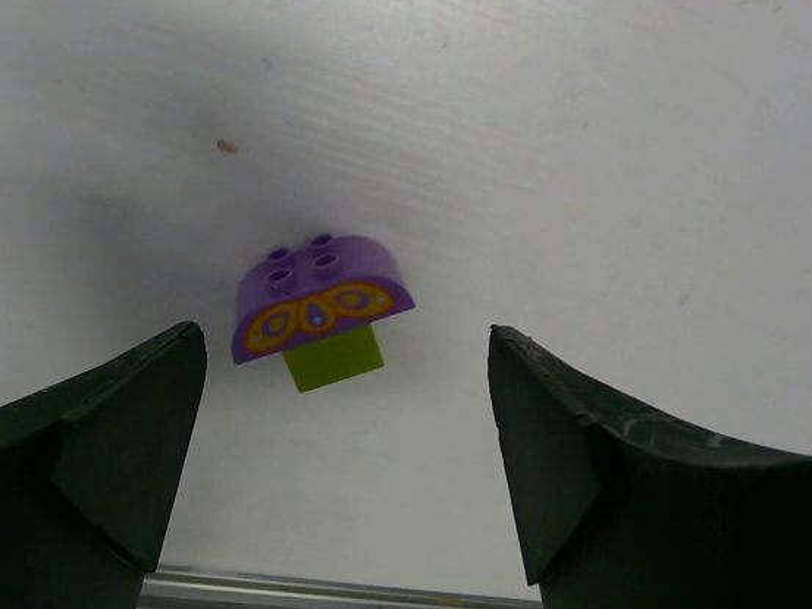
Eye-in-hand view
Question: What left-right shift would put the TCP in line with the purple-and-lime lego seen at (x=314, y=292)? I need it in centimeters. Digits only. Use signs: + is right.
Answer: -1.1

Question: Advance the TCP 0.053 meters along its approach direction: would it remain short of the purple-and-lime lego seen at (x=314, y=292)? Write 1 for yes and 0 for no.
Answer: 0

